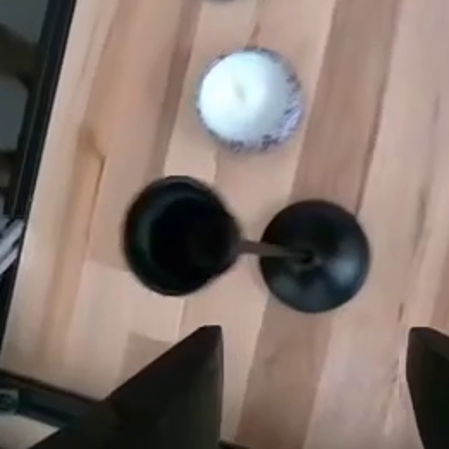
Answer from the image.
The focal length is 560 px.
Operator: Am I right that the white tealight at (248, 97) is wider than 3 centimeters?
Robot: yes
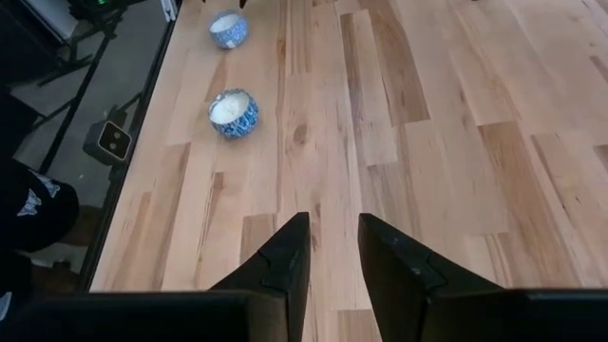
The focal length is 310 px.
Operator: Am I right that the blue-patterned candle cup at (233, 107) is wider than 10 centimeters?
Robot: no
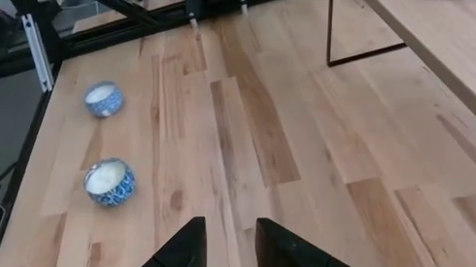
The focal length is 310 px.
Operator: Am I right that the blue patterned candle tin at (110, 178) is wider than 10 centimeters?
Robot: no
